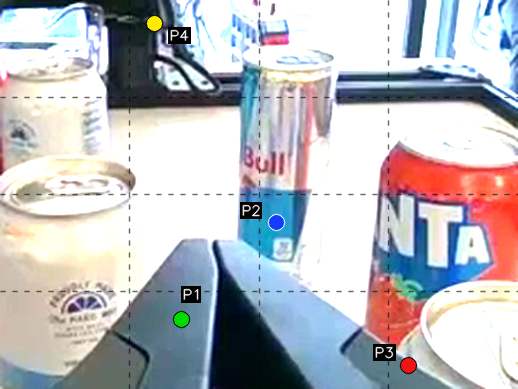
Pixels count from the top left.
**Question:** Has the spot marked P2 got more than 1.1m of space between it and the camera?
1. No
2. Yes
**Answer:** 1. No

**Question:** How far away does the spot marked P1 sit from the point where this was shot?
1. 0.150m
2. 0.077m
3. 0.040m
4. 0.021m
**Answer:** 2. 0.077m

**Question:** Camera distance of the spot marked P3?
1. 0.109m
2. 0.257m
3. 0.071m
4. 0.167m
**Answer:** 3. 0.071m

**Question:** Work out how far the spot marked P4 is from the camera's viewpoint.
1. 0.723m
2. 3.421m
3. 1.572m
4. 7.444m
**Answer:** 1. 0.723m

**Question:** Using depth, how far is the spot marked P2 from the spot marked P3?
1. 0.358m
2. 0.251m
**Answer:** 1. 0.358m

